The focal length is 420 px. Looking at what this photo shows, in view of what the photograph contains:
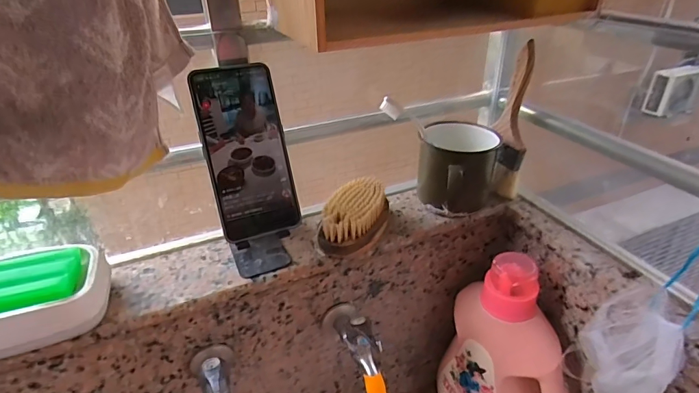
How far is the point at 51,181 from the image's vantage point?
1.090 feet

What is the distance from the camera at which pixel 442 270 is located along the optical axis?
563 millimetres

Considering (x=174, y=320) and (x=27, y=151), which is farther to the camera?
(x=174, y=320)

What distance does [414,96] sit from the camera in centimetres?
82.4

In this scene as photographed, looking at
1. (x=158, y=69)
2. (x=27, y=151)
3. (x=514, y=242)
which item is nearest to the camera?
(x=27, y=151)

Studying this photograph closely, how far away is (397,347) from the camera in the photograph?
600mm

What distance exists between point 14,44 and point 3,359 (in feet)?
0.84

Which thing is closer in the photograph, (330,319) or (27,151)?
(27,151)

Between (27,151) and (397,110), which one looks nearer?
(27,151)

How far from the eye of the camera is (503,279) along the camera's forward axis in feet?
1.59

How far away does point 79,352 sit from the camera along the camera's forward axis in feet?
1.26

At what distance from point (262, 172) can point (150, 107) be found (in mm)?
113

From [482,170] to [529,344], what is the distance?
0.21 m

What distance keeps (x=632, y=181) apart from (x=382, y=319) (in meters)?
0.33

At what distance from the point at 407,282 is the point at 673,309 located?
0.27 meters

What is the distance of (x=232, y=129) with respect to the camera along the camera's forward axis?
40.1 cm

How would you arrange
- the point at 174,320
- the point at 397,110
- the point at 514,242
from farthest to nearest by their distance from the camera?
the point at 514,242, the point at 397,110, the point at 174,320

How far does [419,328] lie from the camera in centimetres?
60.1

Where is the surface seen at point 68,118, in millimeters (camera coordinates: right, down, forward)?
(-210, -59, 315)

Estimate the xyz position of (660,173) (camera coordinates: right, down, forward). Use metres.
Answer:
(0.300, -0.022, 0.407)

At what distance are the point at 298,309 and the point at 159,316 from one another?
0.481 ft

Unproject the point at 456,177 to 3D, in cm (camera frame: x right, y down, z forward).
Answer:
(11.8, -2.1, 46.7)

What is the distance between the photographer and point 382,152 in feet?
2.94
